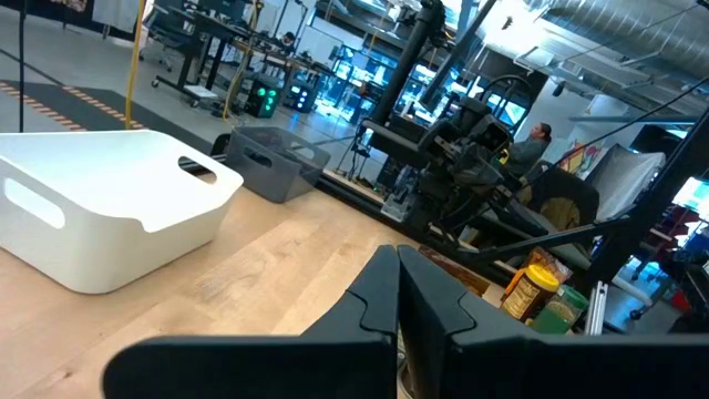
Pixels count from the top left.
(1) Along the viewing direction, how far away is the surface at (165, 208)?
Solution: 17.4in from the camera.
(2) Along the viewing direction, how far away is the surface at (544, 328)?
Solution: 21.0in from the camera.
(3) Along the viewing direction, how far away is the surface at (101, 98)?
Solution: 124.9in from the camera.
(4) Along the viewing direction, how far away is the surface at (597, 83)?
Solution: 176.0in from the camera.
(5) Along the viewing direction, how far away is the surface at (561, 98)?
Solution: 181.6in from the camera.
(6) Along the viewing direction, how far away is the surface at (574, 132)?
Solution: 184.3in from the camera.
